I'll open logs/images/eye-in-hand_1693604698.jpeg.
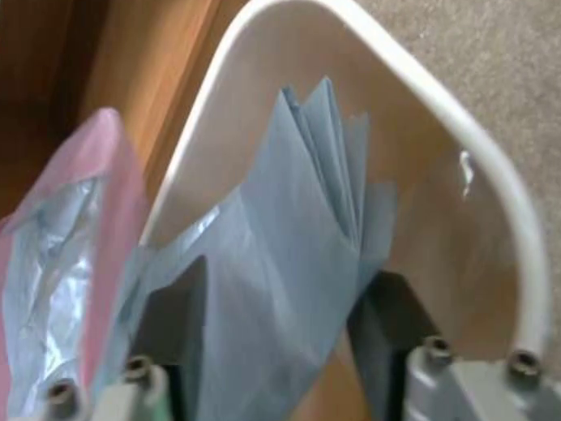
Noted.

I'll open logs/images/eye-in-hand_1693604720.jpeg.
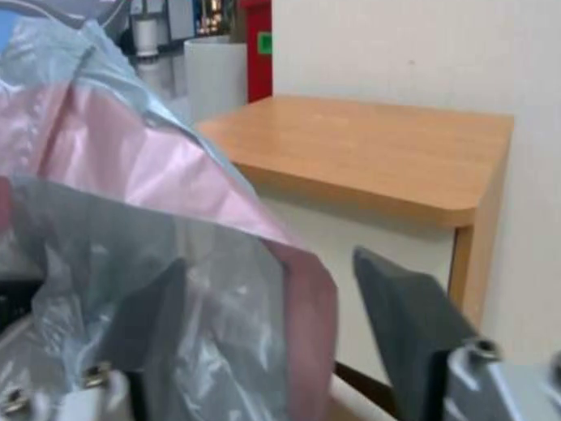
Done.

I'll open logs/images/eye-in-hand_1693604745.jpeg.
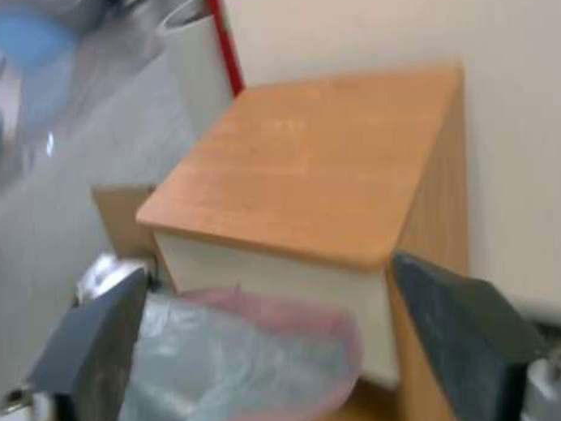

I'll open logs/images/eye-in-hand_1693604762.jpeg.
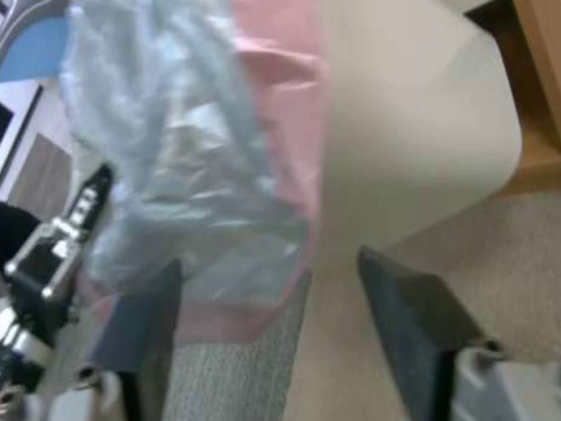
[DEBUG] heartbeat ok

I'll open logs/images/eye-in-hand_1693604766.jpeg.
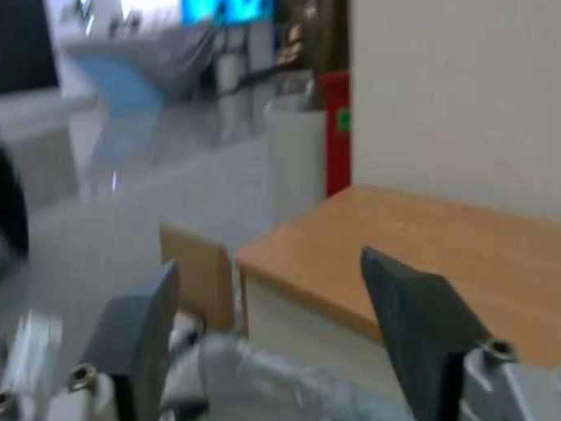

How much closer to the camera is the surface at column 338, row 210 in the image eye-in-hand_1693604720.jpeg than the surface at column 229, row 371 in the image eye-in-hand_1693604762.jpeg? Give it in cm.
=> 41 cm
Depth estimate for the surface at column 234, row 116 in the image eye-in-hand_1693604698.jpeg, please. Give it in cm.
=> 22 cm
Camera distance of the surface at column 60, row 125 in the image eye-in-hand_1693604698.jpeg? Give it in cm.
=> 70 cm
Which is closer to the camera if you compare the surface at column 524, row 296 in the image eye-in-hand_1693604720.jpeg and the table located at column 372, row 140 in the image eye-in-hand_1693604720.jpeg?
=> the table located at column 372, row 140 in the image eye-in-hand_1693604720.jpeg
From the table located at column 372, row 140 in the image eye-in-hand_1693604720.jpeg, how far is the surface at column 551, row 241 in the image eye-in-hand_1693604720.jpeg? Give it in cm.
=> 35 cm
